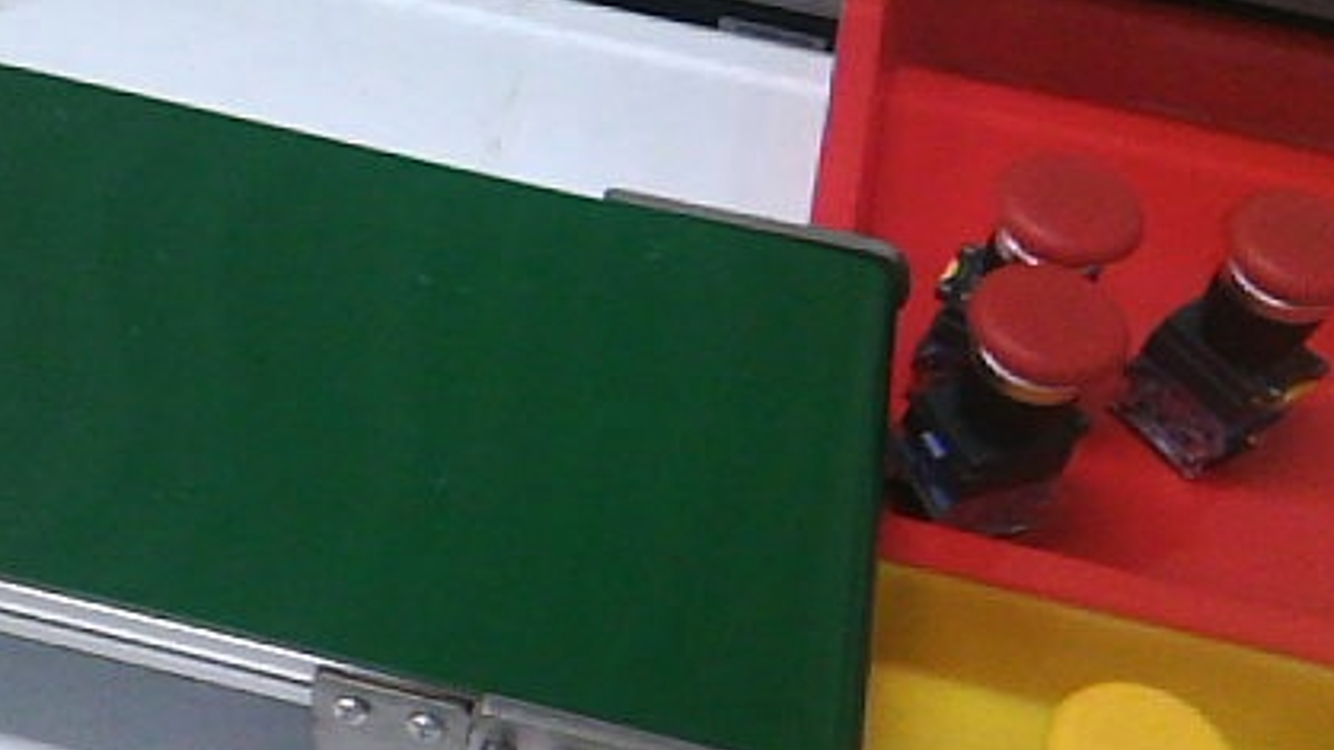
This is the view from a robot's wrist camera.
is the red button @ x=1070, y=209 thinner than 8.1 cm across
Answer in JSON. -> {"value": true}
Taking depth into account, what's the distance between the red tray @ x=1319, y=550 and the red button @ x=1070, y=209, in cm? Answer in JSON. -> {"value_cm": 12}
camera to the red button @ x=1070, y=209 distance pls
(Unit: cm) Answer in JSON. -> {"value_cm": 40}
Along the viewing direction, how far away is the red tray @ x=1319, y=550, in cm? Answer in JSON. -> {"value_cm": 43}
